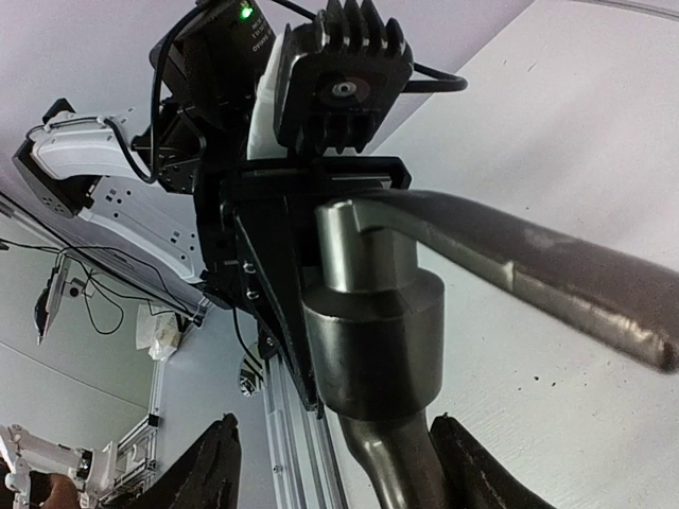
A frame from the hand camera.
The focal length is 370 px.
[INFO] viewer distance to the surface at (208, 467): 7.4 centimeters.
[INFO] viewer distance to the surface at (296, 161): 16.0 centimeters.
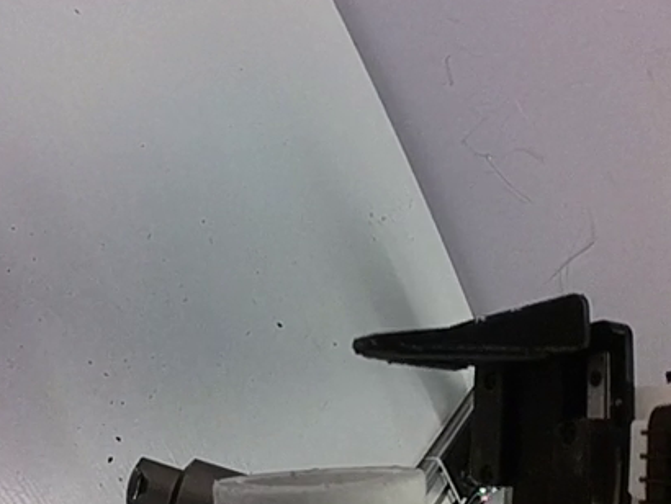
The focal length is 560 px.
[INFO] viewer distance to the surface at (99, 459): 36.6 centimeters.
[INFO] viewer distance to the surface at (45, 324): 36.6 centimeters.
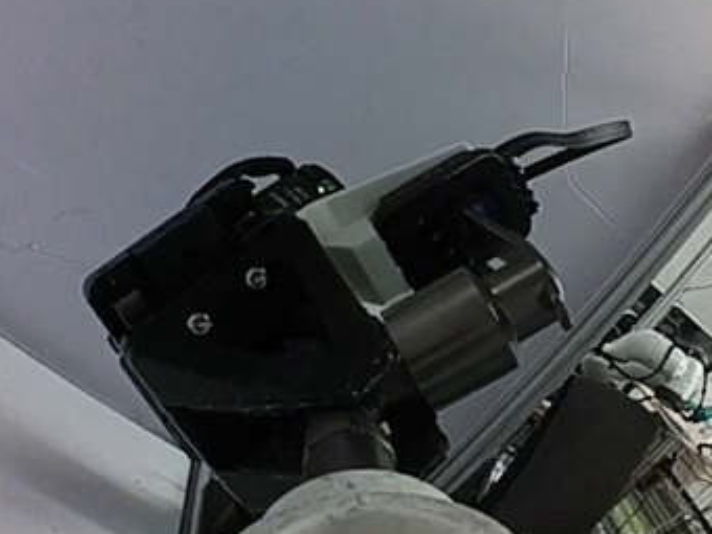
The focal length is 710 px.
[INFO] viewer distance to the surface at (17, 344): 80.1 centimeters.
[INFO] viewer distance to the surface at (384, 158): 77.5 centimeters.
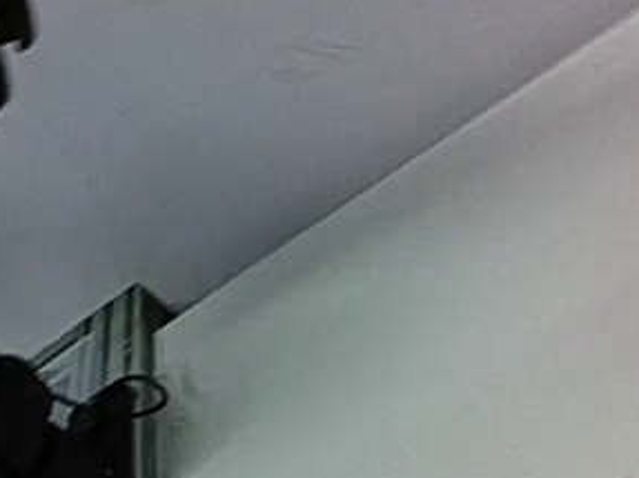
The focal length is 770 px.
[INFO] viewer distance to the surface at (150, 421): 58.6 centimeters.
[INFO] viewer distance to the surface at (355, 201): 61.4 centimeters.
